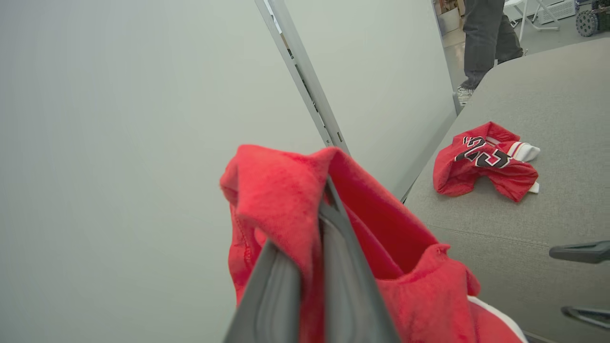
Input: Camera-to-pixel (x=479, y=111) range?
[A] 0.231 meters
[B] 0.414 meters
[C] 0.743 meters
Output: [C] 0.743 meters
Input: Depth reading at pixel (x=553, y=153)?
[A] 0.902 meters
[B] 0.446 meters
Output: [B] 0.446 meters
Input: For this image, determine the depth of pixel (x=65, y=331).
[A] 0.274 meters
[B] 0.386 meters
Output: [B] 0.386 meters
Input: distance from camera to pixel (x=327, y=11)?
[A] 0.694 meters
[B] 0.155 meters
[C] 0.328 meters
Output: [A] 0.694 meters
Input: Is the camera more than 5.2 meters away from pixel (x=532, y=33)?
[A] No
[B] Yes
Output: [A] No
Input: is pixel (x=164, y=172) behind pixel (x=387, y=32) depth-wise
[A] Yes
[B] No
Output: [B] No
